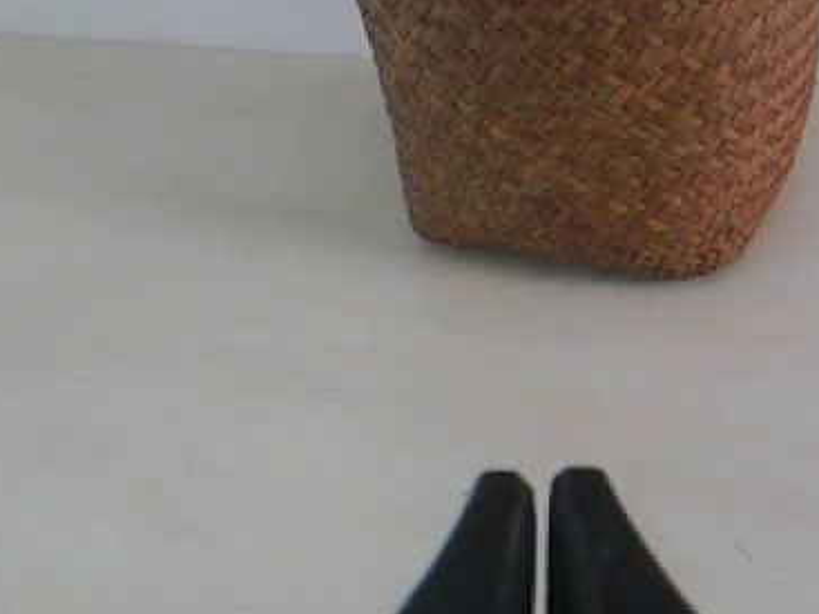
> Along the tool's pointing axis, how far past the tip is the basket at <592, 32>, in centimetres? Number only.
30.7
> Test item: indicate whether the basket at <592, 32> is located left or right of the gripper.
right
